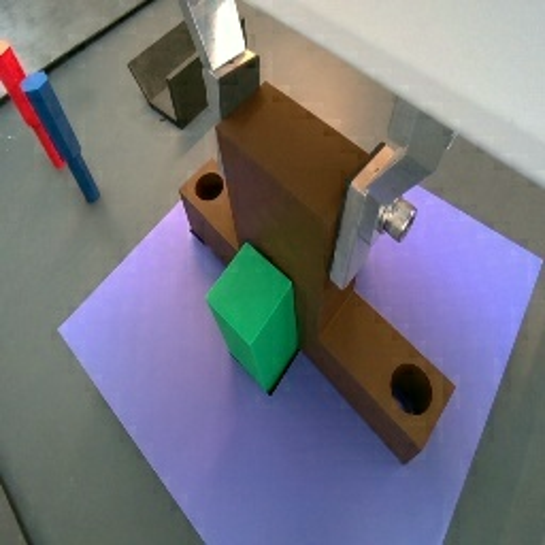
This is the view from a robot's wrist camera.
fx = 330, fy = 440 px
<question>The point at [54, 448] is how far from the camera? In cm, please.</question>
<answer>23.8 centimeters.</answer>
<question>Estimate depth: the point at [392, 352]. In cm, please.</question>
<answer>17.8 centimeters.</answer>
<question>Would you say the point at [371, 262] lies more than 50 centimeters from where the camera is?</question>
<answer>No.</answer>
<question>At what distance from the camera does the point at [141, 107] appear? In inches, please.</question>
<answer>16.3 inches.</answer>
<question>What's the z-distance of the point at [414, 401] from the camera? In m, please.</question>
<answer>0.182 meters.</answer>
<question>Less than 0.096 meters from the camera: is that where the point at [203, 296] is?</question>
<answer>No.</answer>
